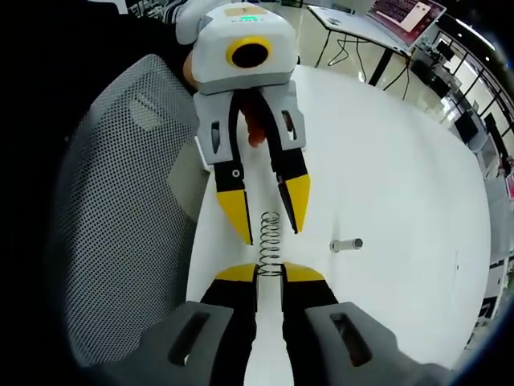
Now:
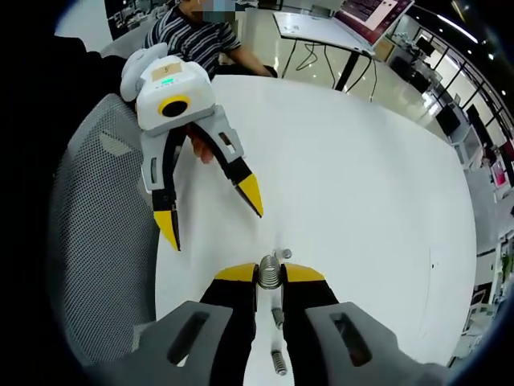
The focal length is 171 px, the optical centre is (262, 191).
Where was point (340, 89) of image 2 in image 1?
[376, 87]
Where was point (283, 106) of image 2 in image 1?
[331, 97]
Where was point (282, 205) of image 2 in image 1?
[337, 199]
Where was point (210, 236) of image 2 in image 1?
[259, 229]
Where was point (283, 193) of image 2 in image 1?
[338, 186]
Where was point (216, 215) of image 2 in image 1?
[267, 206]
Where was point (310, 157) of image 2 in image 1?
[361, 151]
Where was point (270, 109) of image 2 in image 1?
[318, 99]
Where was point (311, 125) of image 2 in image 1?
[359, 120]
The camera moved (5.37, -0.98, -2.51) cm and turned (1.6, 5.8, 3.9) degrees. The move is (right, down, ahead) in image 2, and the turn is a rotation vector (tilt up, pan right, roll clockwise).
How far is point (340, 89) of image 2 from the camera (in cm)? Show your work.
Match in image 1: (376, 87)
Lens distortion: too large to triangulate
Estimated depth ≈ 63.5 cm
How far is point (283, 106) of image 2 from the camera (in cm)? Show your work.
Match in image 1: (331, 97)
Lens distortion: too large to triangulate
Estimated depth ≈ 34.4 cm
